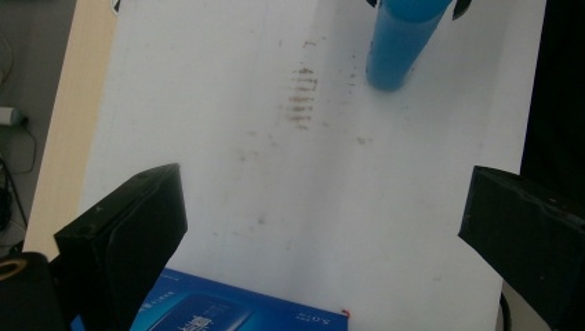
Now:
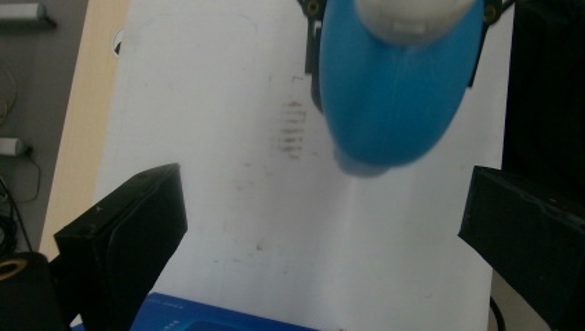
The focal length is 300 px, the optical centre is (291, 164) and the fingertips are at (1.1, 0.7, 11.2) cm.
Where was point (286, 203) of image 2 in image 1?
[291, 175]
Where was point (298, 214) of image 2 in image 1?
[304, 187]
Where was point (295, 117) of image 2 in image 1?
[306, 85]
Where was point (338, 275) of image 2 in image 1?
[342, 252]
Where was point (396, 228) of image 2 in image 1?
[406, 204]
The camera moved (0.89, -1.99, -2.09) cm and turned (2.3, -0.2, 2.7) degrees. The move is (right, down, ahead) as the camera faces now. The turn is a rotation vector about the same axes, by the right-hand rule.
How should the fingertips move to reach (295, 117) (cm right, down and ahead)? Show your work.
Match in image 1: (306, 85)
Lens distortion: small
Corrected for the turn = (306, 85) rotated by (-2.3, 0.2, -2.7) degrees = (303, 97)
Parallax in y = 97 - 117 = -20 px
Pixels from centre = 97 - 164 = -67 px
Depth = (focal length * move down - pixels from centre * move ahead) / parallax = (300 * (-1.99) - (-67) * (-2.09)) / (-20) = (-597 - 140.03) / (-20) = -737.03 / (-20) = 36.9 cm
Right of the camera = (x - centre x) * depth / focal length = (295 - 291) * 36.9 / 300 = 0.5 cm
Down from the camera = (y - centre y) * depth / focal length = (117 - 164) * 36.9 / 300 = -5.8 cm
Offset = (right, down, depth) - fingertips = (0.5, -5.8, 36.9) - (1.1, 0.7, 11.2) = (-0.6, -6.5, 25.7) cm
If I closed now, would that point be between the fingertips? no
